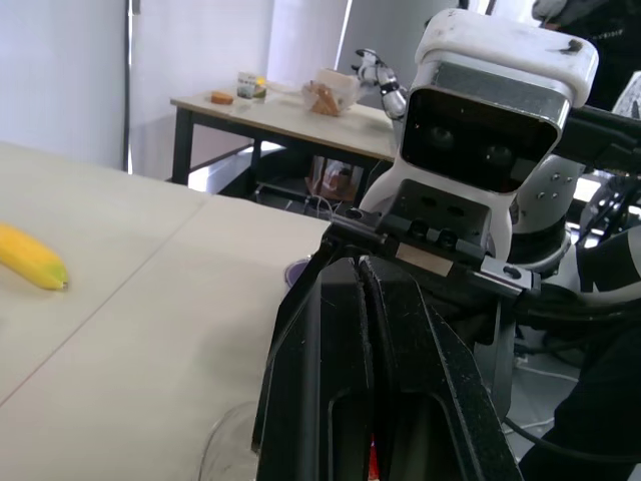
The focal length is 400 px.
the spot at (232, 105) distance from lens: 1221 mm.
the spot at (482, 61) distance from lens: 105 mm.
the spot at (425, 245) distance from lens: 130 mm.
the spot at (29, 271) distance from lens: 398 mm.
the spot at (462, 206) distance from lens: 138 mm.
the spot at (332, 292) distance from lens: 74 mm.
